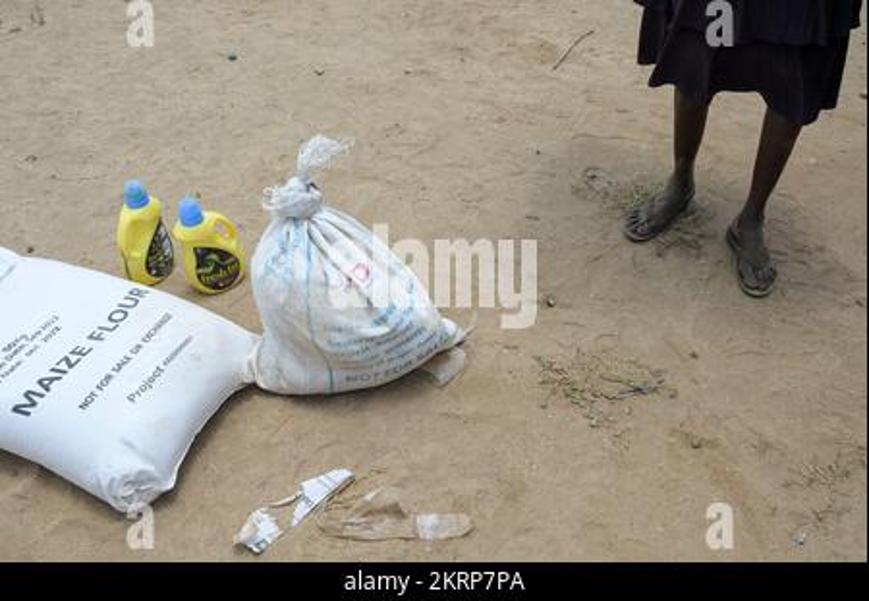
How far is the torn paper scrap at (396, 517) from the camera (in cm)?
167.2
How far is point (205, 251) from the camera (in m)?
2.211
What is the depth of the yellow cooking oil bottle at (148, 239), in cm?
222.7
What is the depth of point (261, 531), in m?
1.657
